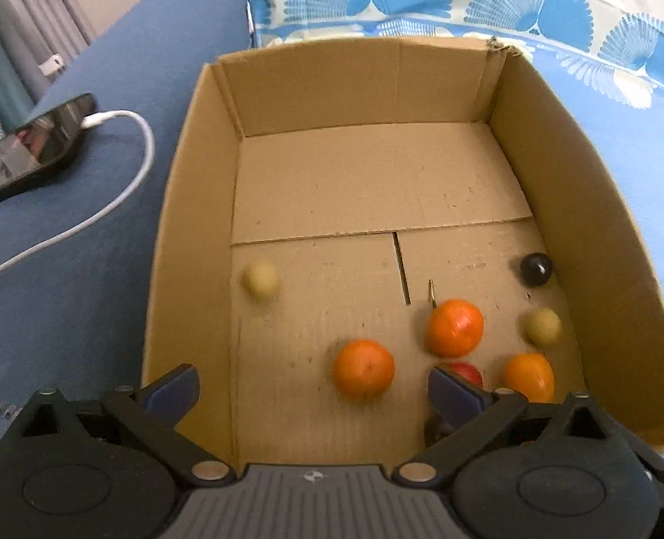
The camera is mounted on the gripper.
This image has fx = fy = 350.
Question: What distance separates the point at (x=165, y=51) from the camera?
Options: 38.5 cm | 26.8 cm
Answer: 26.8 cm

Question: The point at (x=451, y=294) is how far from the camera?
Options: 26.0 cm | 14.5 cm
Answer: 26.0 cm

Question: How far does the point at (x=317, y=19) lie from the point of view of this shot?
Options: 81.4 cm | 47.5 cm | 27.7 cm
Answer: 47.5 cm

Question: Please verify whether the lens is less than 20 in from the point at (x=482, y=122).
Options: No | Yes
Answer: Yes

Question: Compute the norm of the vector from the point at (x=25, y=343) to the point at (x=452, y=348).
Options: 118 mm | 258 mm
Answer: 258 mm

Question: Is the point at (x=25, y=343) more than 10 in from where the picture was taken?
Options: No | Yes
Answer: No

